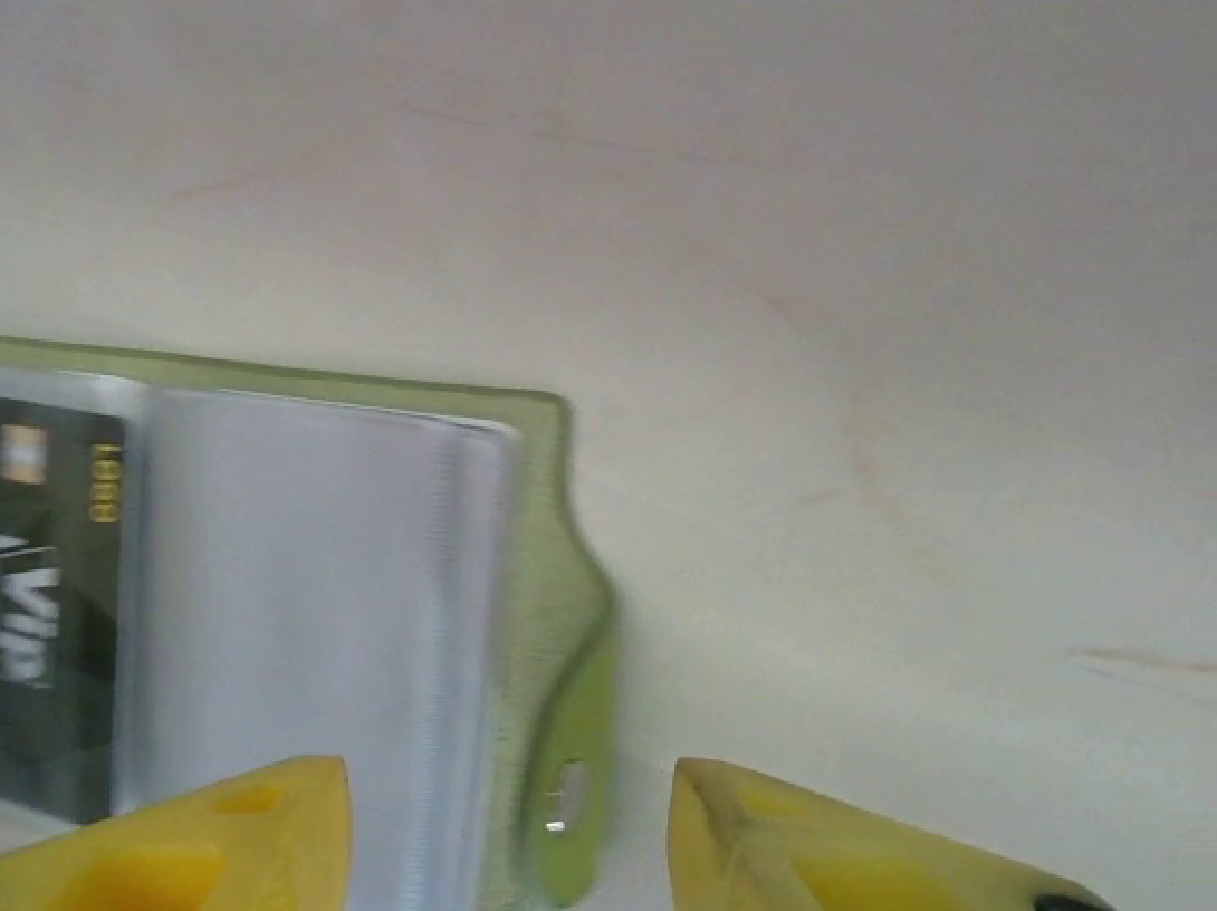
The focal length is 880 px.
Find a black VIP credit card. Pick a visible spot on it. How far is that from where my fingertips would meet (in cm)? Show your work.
Where the fingertips would meet: at (510, 800), depth ≈ 9.4 cm
Black VIP credit card: at (23, 481), depth ≈ 18.1 cm
Forward = object depth - fingertip depth = 18.1 - 9.4 = 8.7 cm
Right of the fingertips ≈ -10.0 cm
Down from the fingertips ≈ -3.5 cm
Straight-line distance = √(forward² + right² + down²) = √(8.7² + (-10.0)² + (-3.5)²) = 13.7 cm
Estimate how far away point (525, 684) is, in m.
0.15
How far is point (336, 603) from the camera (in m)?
0.16
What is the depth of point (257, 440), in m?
0.17
